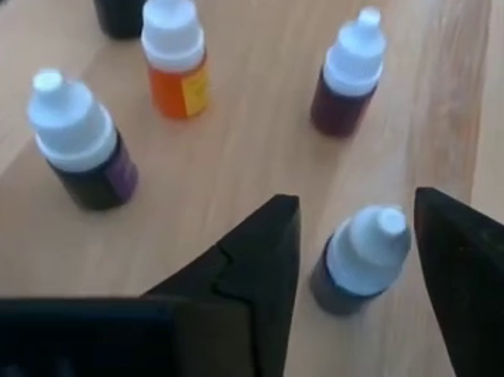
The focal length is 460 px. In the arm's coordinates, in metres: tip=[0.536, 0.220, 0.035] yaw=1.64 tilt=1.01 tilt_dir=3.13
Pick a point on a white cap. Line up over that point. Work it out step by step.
White cap: pixel (370, 244)
Where the gripper would land: (335, 255)
Error right in the picture ≈ 0.000 m
Error up in the picture ≈ -0.013 m (as if seen from straight overhead; perspective puts the point's pixel above the landing spot)
Picture right, in the arm's axes = (cos(yaw), sin(yaw)) = (cos(1.64), sin(1.64)) = (-0.069, 0.998)
Picture up, in the arm's axes = (-sin(yaw), cos(yaw)) = (-0.998, -0.069)
Move = error right × picture right + error up × picture up = 0.000 × (-0.069, 0.998) + (-0.013) × (-0.998, -0.069) = (0.013, 0.001) m
Target = tip + move = (0.536, 0.220) + (0.013, 0.001) = (0.549, 0.221) m
Length of the move = √(0.013² + 0.001²) = 0.013 m
Lined up already (within 0.02 m)? 0.013 < 0.02, so yes
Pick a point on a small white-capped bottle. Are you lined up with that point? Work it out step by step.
Small white-capped bottle: pixel (172, 27)
Where the gripper would land: (335, 255)
Error right in the picture ≈ -0.051 m
Error up in the picture ≈ 0.046 m
Picture right, in the arm's axes = (cos(yaw), sin(yaw)) = (cos(1.64), sin(1.64)) = (-0.069, 0.998)
Picture up, in the arm's axes = (-sin(yaw), cos(yaw)) = (-0.998, -0.069)
Move = error right × picture right + error up × picture up = -0.051 × (-0.069, 0.998) + 0.046 × (-0.998, -0.069) = (-0.042, -0.054) m
Target = tip + move = (0.536, 0.220) + (-0.042, -0.054) = (0.494, 0.166) m
Length of the move = √((-0.042)² + (-0.054)²) = 0.068 m
Lined up (within 0.02 m)? 0.068 ≥ 0.02, so no
